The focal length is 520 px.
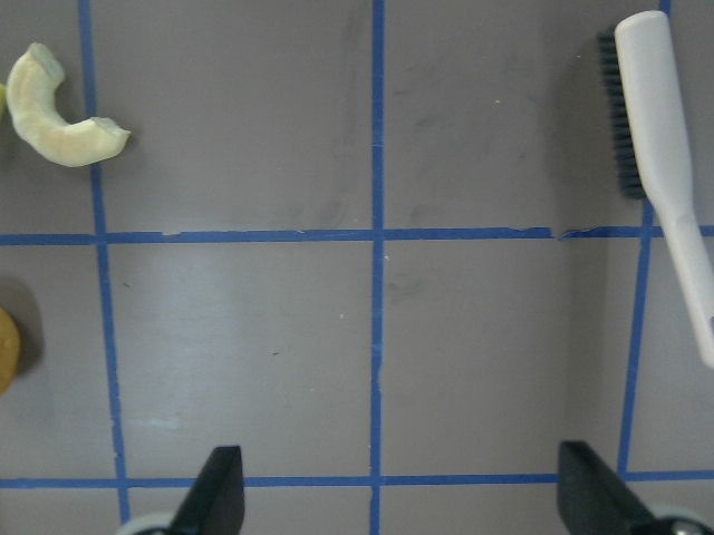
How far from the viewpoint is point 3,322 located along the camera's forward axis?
44.6 centimetres

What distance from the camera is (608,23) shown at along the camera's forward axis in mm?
424

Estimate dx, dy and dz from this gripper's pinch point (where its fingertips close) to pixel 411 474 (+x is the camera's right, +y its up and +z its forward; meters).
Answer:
(0.035, -0.144, 0.339)

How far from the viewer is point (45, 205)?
1.481ft

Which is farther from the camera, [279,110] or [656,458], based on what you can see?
[656,458]

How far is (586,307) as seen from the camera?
1.535 ft

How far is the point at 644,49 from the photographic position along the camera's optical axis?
382mm

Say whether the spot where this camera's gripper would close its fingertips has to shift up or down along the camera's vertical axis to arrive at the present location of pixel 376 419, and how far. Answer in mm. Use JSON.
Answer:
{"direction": "down", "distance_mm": 87}

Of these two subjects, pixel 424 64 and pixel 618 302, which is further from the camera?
pixel 618 302

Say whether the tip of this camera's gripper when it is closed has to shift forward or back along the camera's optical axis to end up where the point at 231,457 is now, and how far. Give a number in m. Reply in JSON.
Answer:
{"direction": "back", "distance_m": 0.024}

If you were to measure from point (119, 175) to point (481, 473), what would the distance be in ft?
1.416

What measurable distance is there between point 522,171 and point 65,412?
0.477 m

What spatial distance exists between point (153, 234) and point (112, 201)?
45 millimetres

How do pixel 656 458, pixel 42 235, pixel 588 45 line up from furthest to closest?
pixel 656 458
pixel 42 235
pixel 588 45

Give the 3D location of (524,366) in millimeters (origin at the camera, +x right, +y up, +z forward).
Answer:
(149, -95, 478)

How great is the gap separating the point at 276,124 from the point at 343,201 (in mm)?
86

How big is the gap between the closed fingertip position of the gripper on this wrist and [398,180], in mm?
317

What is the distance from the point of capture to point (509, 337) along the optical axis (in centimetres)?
47.3

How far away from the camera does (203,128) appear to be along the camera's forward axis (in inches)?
17.28

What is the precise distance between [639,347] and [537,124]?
226mm

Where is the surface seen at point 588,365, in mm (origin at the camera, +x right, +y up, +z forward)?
(208, -94, 478)

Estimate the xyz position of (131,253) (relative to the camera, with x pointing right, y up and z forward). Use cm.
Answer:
(-20.7, 0.9, 45.9)

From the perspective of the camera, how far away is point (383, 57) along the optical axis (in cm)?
42.8

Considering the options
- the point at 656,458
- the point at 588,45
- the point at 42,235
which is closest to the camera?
the point at 588,45

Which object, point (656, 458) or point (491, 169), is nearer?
point (491, 169)

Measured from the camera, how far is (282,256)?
459 millimetres

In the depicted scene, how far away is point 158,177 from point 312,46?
17.3 centimetres
